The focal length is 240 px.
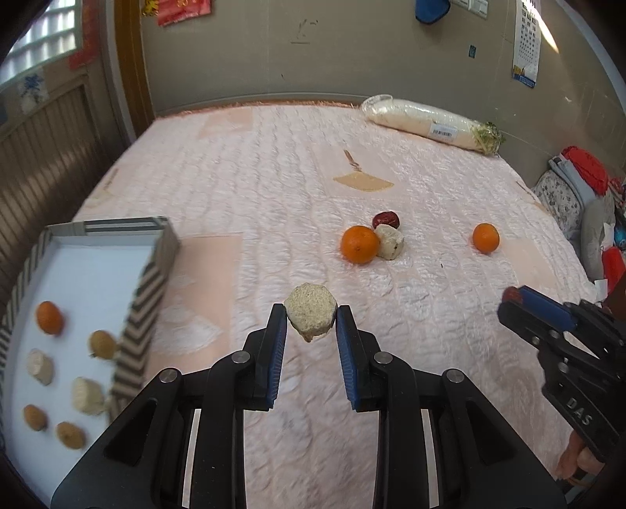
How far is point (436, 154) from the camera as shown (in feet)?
1.205

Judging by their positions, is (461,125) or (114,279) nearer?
(114,279)

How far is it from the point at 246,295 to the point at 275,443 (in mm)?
111

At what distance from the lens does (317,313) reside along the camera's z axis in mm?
119

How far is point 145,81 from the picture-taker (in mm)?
449

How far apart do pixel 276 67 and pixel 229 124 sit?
31.4 centimetres

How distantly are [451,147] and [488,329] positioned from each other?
39.5 cm

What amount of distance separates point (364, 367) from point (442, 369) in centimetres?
12.0

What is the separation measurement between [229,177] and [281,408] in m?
0.257

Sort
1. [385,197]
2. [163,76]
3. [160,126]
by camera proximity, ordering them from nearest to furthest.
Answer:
[385,197]
[160,126]
[163,76]

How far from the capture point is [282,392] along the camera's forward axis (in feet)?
0.450

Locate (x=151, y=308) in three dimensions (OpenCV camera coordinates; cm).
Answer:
(-12.0, 3.9, 15.1)

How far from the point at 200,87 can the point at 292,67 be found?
274 millimetres

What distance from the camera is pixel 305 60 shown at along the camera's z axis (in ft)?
1.681

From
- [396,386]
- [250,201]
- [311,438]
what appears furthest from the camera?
[250,201]

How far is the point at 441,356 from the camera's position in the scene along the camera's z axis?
154 mm

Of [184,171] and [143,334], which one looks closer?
[143,334]

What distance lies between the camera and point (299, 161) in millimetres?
309

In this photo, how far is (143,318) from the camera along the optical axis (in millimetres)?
138

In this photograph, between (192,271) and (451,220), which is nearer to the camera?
(192,271)

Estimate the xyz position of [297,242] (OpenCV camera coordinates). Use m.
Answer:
(-0.010, -0.012, 0.216)

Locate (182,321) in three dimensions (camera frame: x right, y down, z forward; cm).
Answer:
(-9.7, 5.0, 16.2)

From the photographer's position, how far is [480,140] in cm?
36.7
